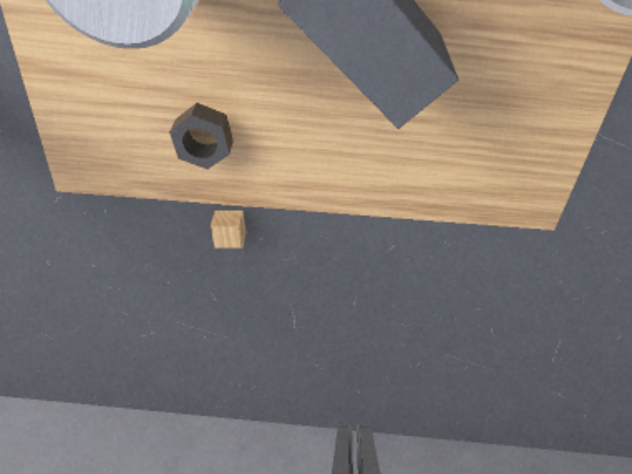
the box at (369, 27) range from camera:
11.4 inches
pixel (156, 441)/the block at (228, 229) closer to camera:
the block at (228, 229)
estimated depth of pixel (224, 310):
21.5 inches
